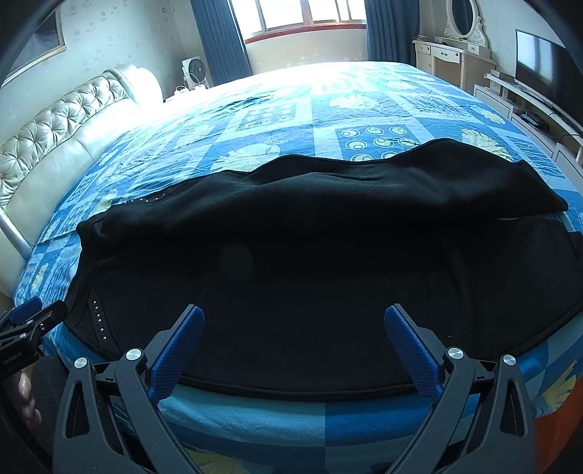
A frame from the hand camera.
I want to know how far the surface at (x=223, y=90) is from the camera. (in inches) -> Roughly 38 inches
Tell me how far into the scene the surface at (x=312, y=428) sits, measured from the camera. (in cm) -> Roughly 11 centimetres
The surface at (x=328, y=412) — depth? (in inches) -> Roughly 5 inches
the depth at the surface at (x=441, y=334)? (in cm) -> Roughly 13 centimetres
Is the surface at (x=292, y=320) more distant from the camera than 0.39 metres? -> No
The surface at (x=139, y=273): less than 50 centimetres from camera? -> Yes
